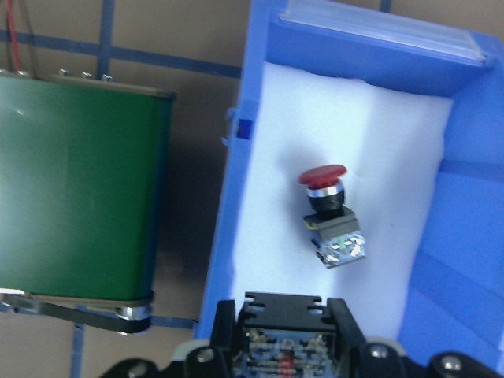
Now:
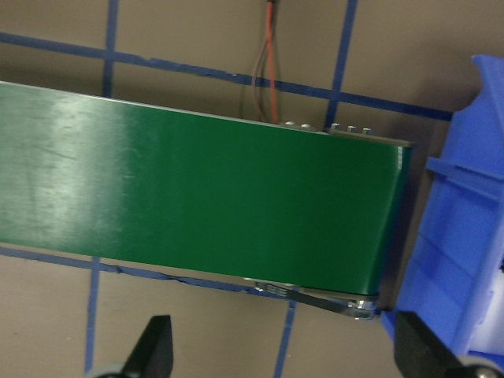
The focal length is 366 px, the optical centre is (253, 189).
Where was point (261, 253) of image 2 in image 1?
out of view
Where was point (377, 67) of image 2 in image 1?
[153, 15]
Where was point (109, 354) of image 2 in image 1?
out of view
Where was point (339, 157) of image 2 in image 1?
[65, 110]
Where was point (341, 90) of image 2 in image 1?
[111, 44]
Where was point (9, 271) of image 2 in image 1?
out of view
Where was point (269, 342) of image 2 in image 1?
[58, 377]
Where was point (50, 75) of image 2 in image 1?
out of view
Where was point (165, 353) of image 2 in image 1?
on the gripper
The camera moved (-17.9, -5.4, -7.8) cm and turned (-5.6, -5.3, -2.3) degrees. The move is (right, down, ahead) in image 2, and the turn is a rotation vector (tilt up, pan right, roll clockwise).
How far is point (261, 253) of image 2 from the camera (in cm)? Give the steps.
In image 1: out of view, so can't triangulate
Estimated depth ≈ 35.1 cm
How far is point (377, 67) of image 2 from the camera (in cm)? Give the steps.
In image 1: (153, 15)
Lens distortion: small
Without the rotation = (153, 15) rotated by (5.6, 5.3, 2.3) degrees = (192, -30)
Shift in x = 192 − 377 = -185 px
Pixels from centre = 192 − 253 = -61 px
Depth = (focal length × move right − pixels from centre × move ahead) ÷ shift = (366 × (-17.9) − (-61) × (-7.8)) ÷ (-185) = (-6551.4 − 475.8) ÷ (-185) = -7027.2 ÷ (-185) = 38.0 cm
